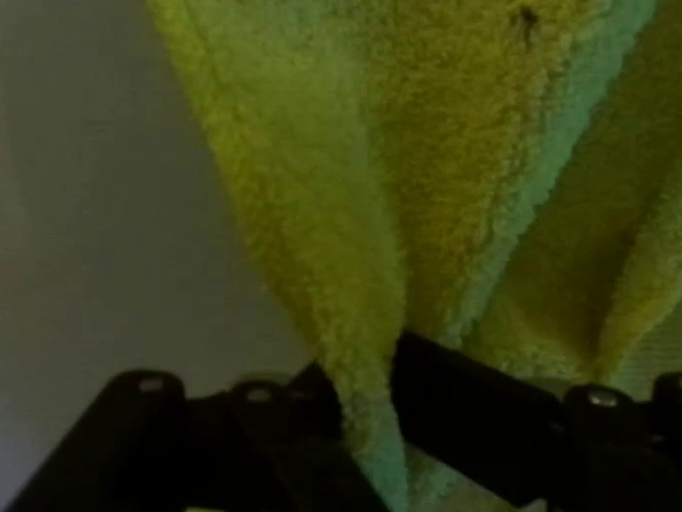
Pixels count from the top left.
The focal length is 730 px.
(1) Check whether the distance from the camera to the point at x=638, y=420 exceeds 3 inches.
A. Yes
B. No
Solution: A
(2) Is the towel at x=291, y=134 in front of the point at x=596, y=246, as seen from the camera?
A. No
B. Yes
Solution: B
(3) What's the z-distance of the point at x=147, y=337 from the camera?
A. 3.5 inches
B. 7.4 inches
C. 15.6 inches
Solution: B
